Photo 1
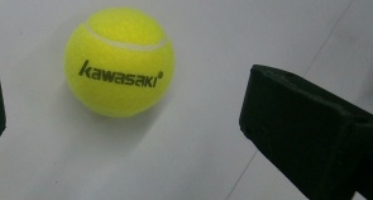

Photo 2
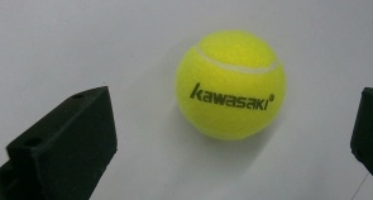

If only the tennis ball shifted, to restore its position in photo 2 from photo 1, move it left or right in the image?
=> Right
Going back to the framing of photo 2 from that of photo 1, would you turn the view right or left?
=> Left
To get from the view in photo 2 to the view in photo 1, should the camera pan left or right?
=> Right
